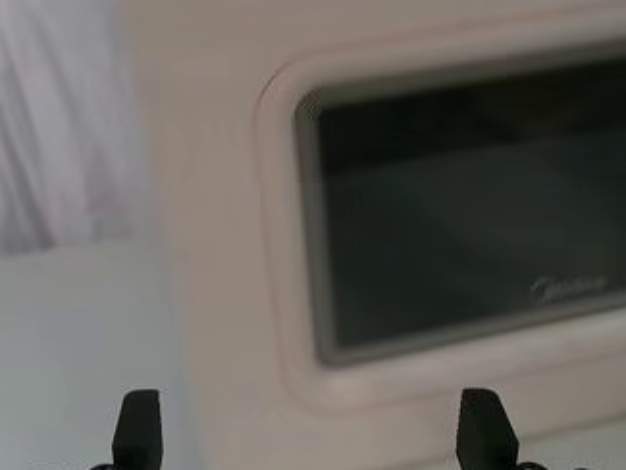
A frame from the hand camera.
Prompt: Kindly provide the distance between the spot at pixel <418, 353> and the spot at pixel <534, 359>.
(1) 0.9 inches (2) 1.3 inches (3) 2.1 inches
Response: 3

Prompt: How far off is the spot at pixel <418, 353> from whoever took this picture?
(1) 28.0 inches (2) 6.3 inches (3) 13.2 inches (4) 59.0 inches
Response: 3

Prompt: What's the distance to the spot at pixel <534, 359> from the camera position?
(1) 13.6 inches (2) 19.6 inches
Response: 1

